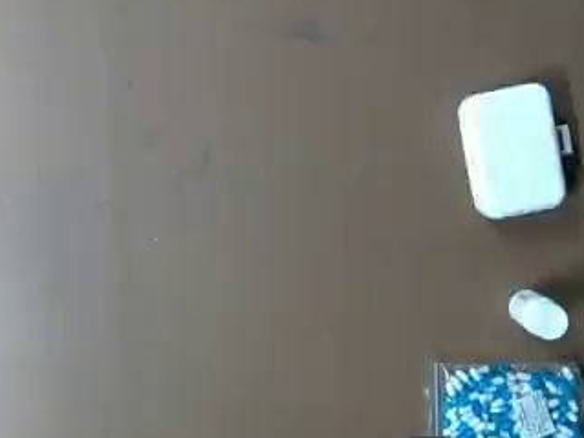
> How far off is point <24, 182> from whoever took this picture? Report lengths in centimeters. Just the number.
62.9
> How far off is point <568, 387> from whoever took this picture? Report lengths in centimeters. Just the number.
66.3
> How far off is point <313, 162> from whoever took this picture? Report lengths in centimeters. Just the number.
64.0
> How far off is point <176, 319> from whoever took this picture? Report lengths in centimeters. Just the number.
64.8
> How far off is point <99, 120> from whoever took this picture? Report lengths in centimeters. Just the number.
62.7
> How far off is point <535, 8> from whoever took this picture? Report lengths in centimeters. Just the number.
63.6
